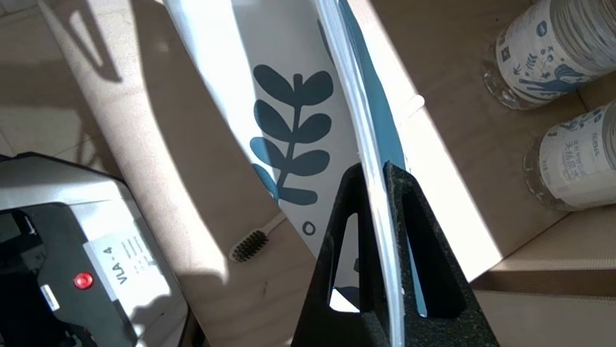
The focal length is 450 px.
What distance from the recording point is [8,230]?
728 millimetres

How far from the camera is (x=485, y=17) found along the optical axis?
371 mm

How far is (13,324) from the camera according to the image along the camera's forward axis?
2.317ft

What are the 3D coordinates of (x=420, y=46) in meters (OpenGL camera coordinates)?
(0.088, 0.099, -0.349)

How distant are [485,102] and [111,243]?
2.004 ft

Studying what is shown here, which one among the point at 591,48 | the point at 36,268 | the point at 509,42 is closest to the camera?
the point at 591,48

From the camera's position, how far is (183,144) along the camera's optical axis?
0.291 meters

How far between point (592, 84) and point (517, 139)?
0.079 m

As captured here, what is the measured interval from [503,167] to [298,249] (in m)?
0.176

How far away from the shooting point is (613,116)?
0.273 metres

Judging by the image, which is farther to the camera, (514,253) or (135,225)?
(135,225)

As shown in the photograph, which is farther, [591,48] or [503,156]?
[503,156]

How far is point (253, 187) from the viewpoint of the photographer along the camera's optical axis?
29.5cm

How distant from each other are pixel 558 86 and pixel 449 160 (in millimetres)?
90

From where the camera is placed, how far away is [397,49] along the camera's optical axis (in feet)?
1.124

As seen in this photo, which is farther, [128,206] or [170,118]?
[128,206]

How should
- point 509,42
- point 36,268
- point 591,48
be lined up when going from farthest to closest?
point 36,268 → point 509,42 → point 591,48

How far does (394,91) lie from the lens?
1.096 feet

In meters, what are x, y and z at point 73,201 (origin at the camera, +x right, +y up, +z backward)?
(-0.365, -0.044, -0.731)

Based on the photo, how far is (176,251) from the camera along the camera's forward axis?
28.7 centimetres

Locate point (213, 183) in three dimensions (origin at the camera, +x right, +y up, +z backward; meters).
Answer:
(-0.059, -0.007, -0.290)

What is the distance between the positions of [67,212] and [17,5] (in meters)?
0.558

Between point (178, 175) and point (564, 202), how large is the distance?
0.275 metres
